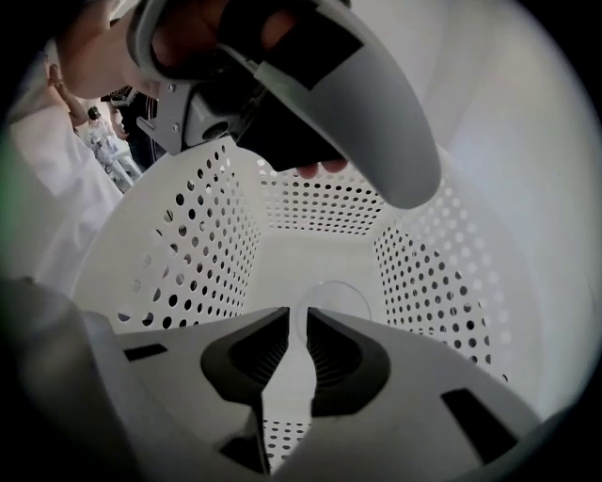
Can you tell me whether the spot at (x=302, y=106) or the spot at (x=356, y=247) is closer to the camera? The spot at (x=302, y=106).
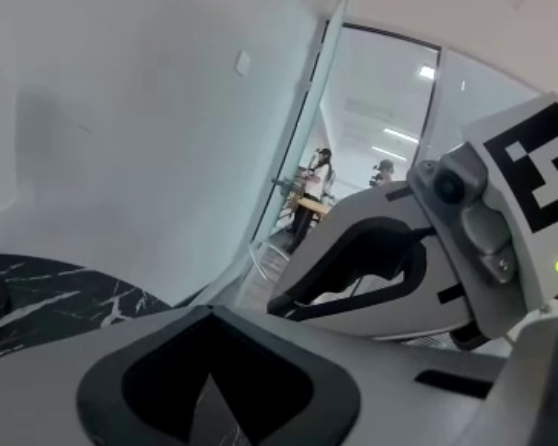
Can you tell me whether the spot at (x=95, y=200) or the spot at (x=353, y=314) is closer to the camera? The spot at (x=353, y=314).
